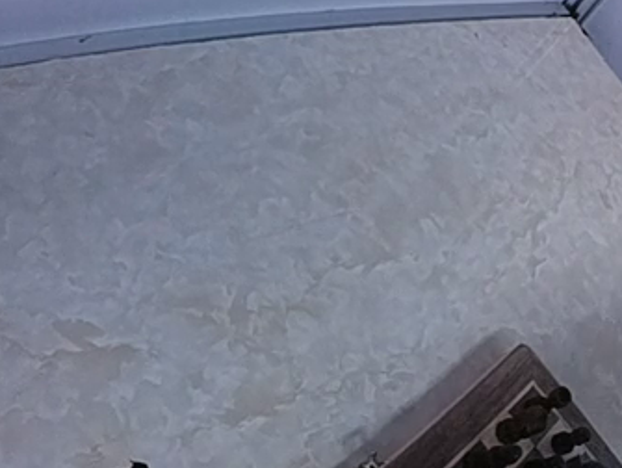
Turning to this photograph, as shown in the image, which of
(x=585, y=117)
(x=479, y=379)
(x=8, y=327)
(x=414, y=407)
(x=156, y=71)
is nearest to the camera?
(x=8, y=327)

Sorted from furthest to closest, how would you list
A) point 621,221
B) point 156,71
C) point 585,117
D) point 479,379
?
1. point 585,117
2. point 621,221
3. point 156,71
4. point 479,379

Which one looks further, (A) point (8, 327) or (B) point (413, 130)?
(B) point (413, 130)

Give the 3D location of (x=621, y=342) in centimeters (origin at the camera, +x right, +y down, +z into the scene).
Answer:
(25.6, 9.4, 50.0)

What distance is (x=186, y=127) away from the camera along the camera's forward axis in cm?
45.2

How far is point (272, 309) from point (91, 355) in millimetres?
115

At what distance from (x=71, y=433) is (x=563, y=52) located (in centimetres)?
64.0

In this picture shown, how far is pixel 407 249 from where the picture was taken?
469 millimetres

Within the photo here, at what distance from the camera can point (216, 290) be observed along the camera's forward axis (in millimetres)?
399

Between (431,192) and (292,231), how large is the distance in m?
0.128

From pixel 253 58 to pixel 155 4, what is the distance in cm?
9.0

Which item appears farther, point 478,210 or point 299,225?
point 478,210

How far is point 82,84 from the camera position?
43.7 centimetres

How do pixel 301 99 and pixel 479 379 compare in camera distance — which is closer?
pixel 479 379

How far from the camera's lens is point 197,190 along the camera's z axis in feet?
1.410

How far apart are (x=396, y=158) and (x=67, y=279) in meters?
0.267

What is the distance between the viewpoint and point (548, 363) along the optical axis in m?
0.463

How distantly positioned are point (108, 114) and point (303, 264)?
0.168 meters

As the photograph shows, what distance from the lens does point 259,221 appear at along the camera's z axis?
436 mm

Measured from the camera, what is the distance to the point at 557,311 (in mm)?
492

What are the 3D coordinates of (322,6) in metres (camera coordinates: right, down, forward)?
(0.009, -0.210, 0.582)

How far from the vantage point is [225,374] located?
0.374 meters

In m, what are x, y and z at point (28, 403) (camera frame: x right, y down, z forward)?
(-0.151, 0.093, 0.324)
